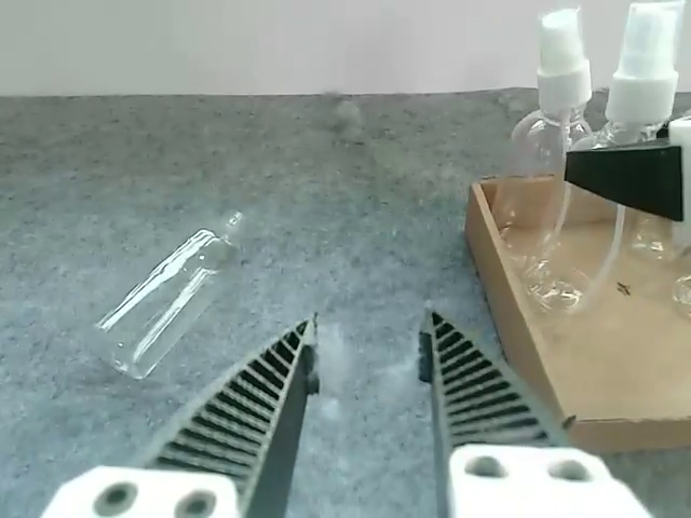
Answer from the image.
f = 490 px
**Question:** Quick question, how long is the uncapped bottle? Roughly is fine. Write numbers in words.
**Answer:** one hundred twelve millimetres

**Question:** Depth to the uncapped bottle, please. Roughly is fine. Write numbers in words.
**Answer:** two hundred eighty-nine millimetres

